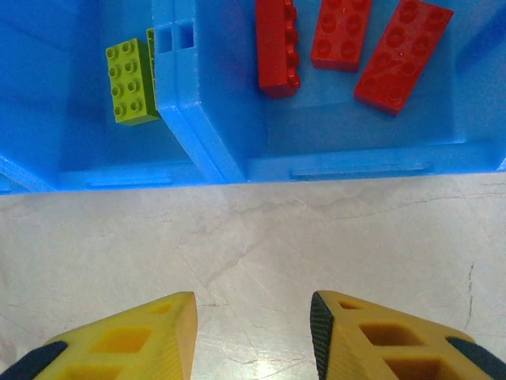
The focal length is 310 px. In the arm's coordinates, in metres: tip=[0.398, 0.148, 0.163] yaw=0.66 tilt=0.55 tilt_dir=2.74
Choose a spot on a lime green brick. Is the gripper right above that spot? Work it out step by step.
Lime green brick: at (129, 65)
Going straight down, the gripper lands at: (309, 239)
Offset right in the picture ≈ -0.140 m
Offset up in the picture ≈ 0.140 m
Picture right, in the arm's axes = (cos(yaw), sin(yaw)) = (cos(0.66), sin(0.66)) = (0.790, 0.613)
Picture up, in the arm's axes = (-sin(yaw), cos(yaw)) = (-0.613, 0.790)
Move = offset right × picture right + offset up × picture up = -0.140 × (0.790, 0.613) + 0.140 × (-0.613, 0.790) = (-0.196, 0.025) m
New position = tip + move = (0.398, 0.148) + (-0.196, 0.025) = (0.202, 0.173) m
Distance to move = √((-0.196)² + 0.025²) = 0.198 m
Lined up (within 0.02 m)? 0.198 ≥ 0.02, so no
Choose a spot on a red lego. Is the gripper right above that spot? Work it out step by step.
Red lego: at (419, 23)
Going straight down, the gripper lands at: (309, 239)
Offset right in the picture ≈ 0.071 m
Offset up in the picture ≈ 0.137 m
Picture right, in the arm's axes = (cos(yaw), sin(yaw)) = (cos(0.66), sin(0.66)) = (0.790, 0.613)
Picture up, in the arm's axes = (-sin(yaw), cos(yaw)) = (-0.613, 0.790)
Move = offset right × picture right + offset up × picture up = 0.071 × (0.790, 0.613) + 0.137 × (-0.613, 0.790) = (-0.028, 0.152) m
New position = tip + move = (0.398, 0.148) + (-0.028, 0.152) = (0.370, 0.300) m
Distance to move = √((-0.028)² + 0.152²) = 0.155 m
Lined up (within 0.02 m)? 0.155 ≥ 0.02, so no
